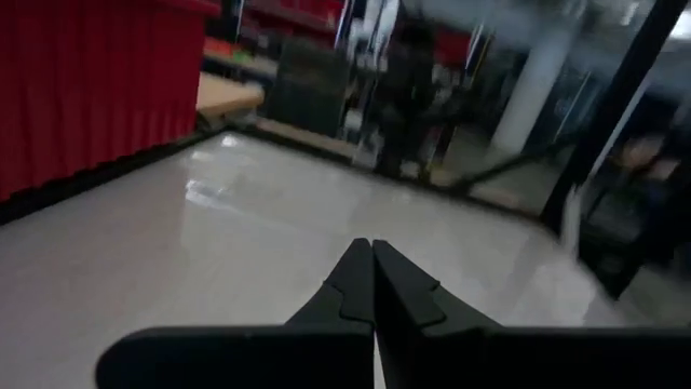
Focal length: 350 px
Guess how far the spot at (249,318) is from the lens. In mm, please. ~317mm
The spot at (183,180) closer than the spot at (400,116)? yes
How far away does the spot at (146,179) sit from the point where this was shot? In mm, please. ~490mm
